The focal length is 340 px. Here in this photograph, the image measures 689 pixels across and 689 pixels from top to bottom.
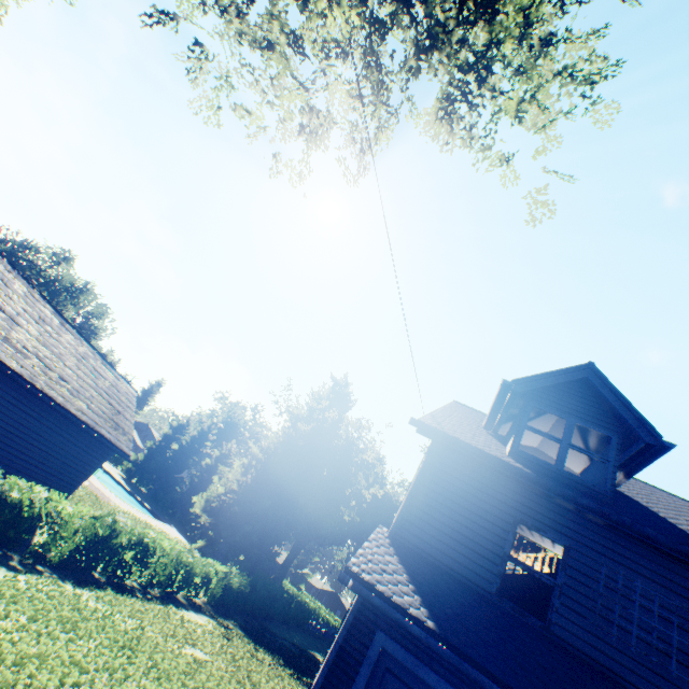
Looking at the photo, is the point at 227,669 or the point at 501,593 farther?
the point at 227,669

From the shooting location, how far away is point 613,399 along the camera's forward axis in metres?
8.13

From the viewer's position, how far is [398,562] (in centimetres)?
624

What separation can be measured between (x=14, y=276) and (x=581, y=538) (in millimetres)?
17564

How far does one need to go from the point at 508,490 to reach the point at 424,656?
134 inches

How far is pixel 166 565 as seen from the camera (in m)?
14.8

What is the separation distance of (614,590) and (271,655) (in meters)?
17.1

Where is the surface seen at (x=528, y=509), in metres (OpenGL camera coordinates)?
(3.77, -3.39, -7.07)

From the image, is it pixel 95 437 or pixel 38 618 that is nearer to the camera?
pixel 38 618

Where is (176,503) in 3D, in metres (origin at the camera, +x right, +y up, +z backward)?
(-23.15, -21.82, -47.34)

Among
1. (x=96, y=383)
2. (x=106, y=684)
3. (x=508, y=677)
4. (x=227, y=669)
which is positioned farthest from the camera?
(x=96, y=383)

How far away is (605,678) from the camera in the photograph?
533 centimetres

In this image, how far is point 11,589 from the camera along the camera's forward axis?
7441 mm

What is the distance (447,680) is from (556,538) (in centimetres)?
316

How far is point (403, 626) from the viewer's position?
4980 millimetres

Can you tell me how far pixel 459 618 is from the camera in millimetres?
5438

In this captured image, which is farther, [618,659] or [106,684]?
[106,684]

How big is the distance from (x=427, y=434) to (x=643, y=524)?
13.9 ft

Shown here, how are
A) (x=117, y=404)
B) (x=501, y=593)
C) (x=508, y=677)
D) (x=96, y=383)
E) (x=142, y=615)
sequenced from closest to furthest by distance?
1. (x=508, y=677)
2. (x=501, y=593)
3. (x=142, y=615)
4. (x=96, y=383)
5. (x=117, y=404)

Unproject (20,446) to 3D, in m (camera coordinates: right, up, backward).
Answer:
(-10.83, -3.41, -11.53)

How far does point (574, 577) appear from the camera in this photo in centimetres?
627

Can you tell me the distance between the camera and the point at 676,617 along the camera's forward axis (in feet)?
19.0

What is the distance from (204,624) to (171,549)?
3.26 meters
